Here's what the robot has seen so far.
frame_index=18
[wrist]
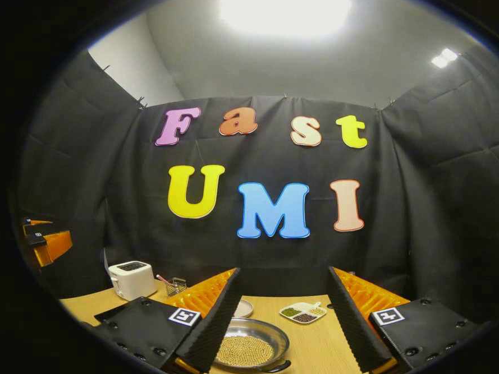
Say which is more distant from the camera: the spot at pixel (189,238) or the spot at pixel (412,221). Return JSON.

{"value": "spot at pixel (189,238)"}

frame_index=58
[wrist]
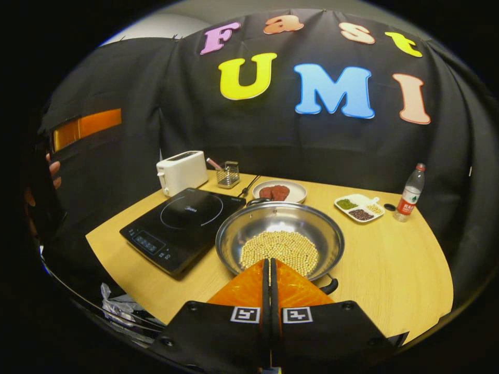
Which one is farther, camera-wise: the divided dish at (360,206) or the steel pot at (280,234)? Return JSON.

{"value": "divided dish"}

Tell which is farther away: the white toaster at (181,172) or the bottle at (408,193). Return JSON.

{"value": "white toaster"}

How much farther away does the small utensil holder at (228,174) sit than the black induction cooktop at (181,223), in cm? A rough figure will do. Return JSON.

{"value_cm": 32}

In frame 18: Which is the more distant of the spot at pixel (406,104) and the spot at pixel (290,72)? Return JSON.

{"value": "spot at pixel (290,72)"}

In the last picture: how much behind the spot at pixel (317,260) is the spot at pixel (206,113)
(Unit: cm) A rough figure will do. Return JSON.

{"value_cm": 57}

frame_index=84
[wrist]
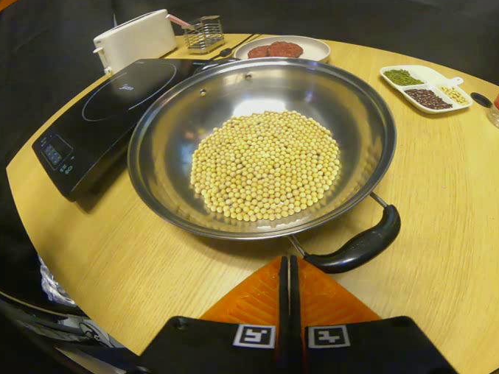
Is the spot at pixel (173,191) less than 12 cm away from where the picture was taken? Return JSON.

{"value": false}

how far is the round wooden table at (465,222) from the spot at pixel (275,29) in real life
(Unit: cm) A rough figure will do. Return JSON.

{"value_cm": 75}

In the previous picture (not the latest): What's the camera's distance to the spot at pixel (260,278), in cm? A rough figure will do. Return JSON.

{"value_cm": 10}

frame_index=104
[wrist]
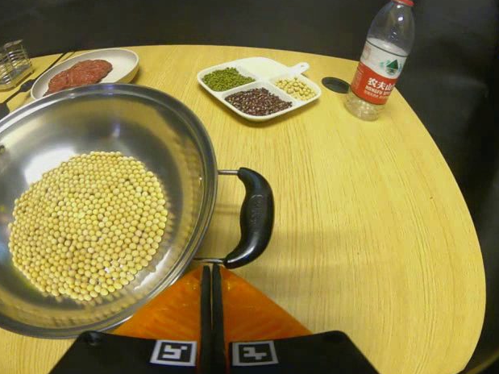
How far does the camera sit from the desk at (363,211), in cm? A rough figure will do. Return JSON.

{"value_cm": 26}

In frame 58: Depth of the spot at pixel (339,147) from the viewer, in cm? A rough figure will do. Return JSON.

{"value_cm": 66}

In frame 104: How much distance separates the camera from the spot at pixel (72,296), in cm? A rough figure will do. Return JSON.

{"value_cm": 16}

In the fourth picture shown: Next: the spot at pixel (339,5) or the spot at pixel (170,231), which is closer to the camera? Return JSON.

{"value": "spot at pixel (170,231)"}

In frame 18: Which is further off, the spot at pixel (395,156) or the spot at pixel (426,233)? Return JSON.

{"value": "spot at pixel (395,156)"}

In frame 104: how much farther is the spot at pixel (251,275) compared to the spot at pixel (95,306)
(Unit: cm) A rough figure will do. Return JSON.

{"value_cm": 5}

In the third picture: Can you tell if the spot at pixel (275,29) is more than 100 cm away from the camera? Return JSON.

{"value": false}

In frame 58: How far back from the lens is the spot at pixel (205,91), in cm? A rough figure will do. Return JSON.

{"value_cm": 80}

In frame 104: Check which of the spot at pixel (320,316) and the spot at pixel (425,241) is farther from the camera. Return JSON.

{"value": "spot at pixel (425,241)"}

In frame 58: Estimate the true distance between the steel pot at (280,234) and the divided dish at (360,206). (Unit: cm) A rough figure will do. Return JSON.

{"value_cm": 34}

